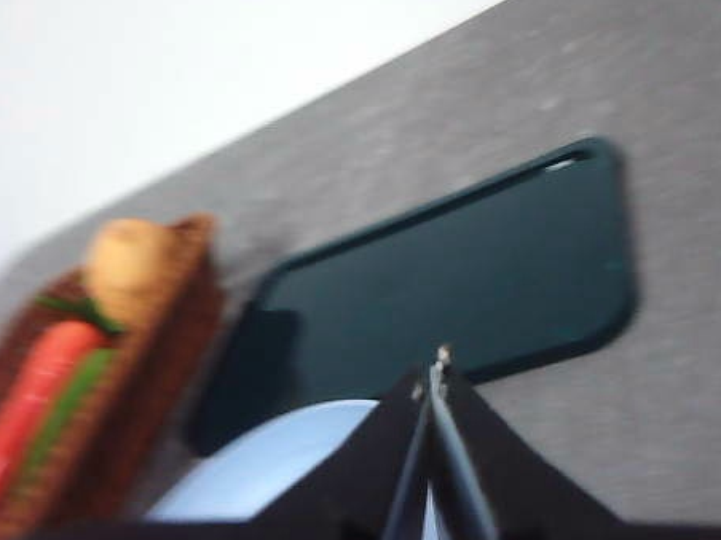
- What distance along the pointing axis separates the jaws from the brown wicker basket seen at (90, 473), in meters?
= 0.194
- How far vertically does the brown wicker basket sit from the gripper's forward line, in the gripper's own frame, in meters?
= 0.168 down
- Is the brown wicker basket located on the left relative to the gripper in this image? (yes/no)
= yes
